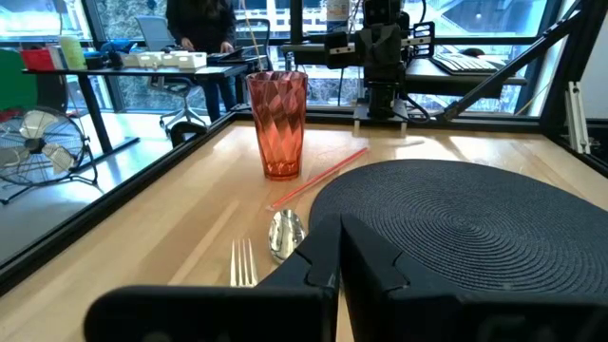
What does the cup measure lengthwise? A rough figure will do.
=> Approximately 18 centimetres.
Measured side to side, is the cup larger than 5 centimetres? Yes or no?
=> Yes.
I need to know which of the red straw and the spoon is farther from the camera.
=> The red straw.
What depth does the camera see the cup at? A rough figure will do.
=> Approximately 44 centimetres.
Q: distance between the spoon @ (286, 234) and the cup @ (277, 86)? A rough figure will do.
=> Approximately 21 centimetres.
